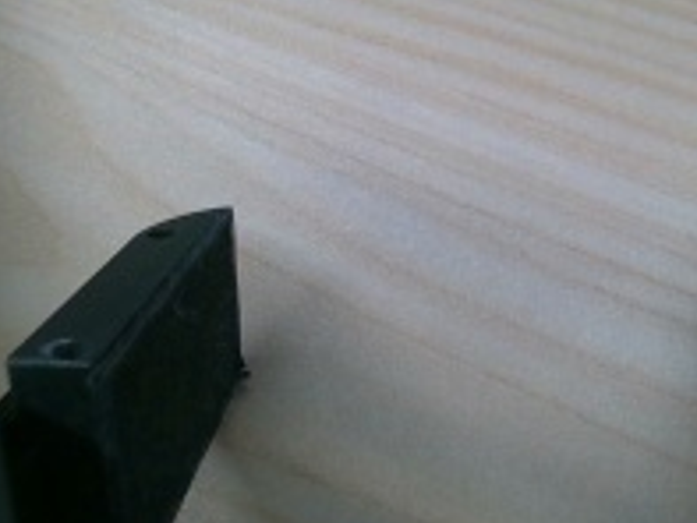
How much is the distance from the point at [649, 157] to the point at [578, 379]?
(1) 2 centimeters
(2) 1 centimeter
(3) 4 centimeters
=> 3
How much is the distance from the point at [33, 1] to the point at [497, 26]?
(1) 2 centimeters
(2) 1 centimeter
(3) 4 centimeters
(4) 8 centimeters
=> 4
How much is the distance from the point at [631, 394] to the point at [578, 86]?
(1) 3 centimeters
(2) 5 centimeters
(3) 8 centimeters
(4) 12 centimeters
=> 2
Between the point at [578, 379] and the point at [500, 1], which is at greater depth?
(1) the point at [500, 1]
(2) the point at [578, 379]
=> 1
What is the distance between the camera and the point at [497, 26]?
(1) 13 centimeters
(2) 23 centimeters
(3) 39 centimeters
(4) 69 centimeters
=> 1
